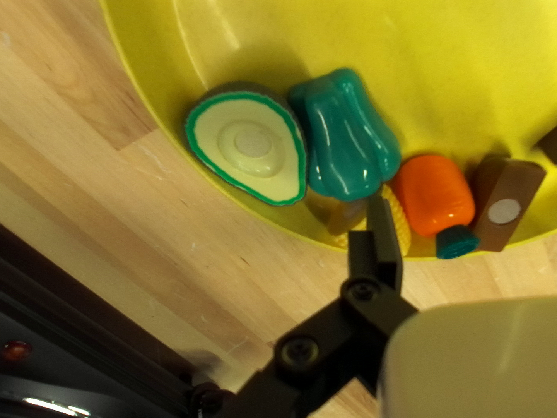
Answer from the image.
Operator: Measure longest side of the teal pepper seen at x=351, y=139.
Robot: 57 millimetres
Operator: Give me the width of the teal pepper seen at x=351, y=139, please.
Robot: 38 millimetres
